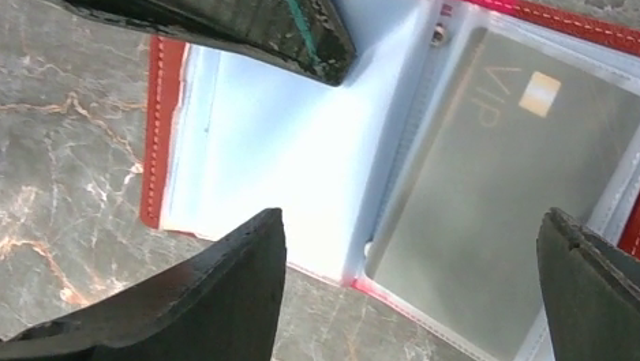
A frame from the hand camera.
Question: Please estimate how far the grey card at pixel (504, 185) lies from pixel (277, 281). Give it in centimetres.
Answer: They're about 7.2 centimeters apart.

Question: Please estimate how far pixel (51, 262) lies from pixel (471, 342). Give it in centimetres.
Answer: They're about 18.8 centimeters apart.

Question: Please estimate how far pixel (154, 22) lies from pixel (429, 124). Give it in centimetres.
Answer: They're about 8.1 centimeters apart.

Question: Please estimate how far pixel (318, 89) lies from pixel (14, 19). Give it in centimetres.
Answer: They're about 18.3 centimeters apart.

